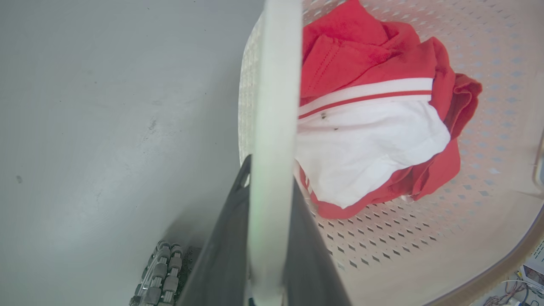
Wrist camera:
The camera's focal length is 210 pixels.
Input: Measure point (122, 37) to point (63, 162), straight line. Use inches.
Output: 9.7 inches
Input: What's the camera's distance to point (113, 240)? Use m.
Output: 0.399 metres
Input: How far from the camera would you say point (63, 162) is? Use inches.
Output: 14.0 inches
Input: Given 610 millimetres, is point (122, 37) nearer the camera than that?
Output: Yes
